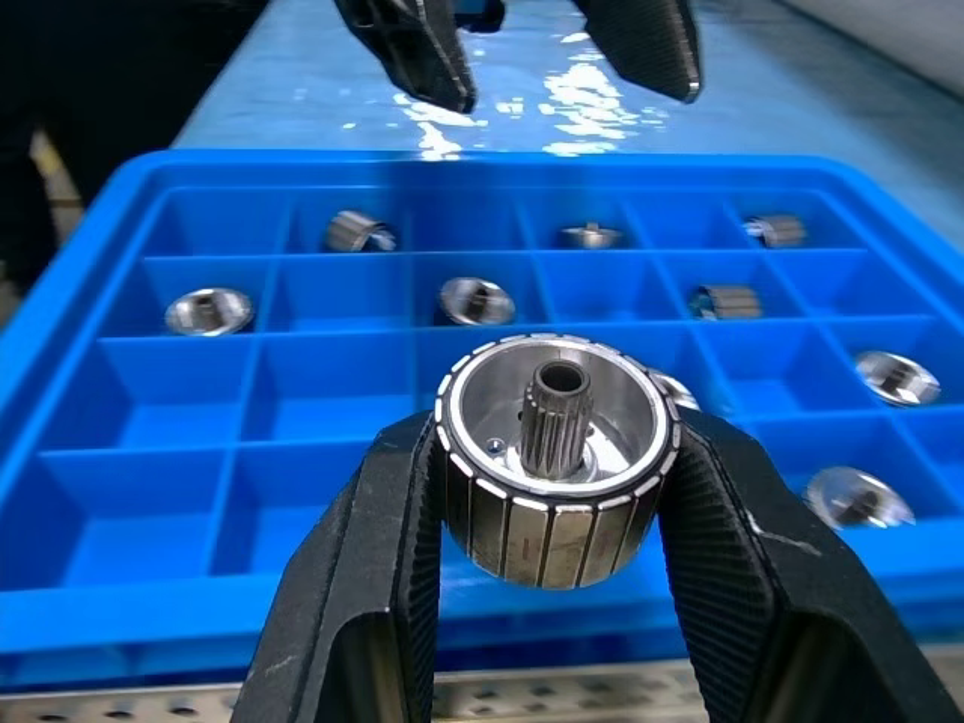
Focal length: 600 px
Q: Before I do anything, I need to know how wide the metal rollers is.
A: Roughly 0.032 meters.
